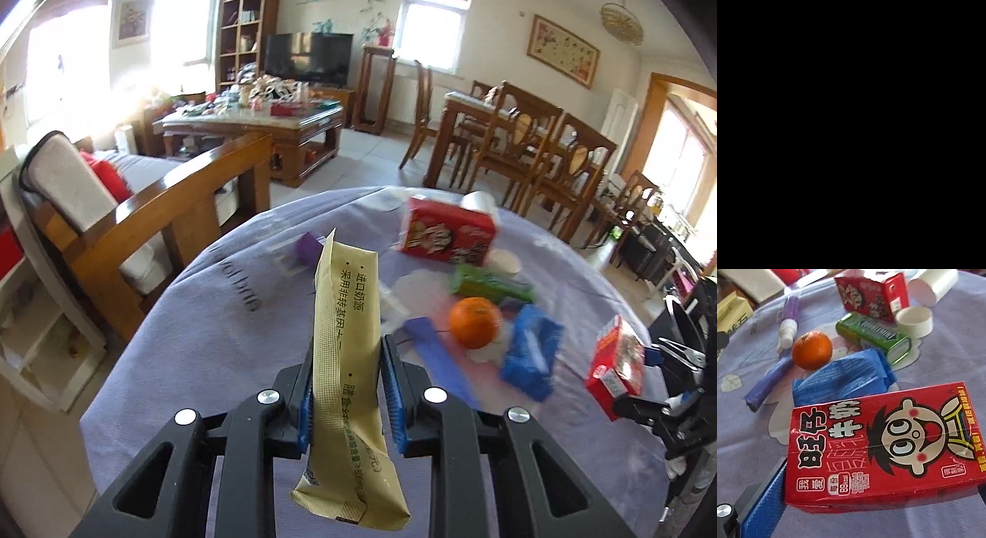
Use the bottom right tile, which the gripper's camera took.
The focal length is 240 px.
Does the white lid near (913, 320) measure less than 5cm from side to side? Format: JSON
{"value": true}
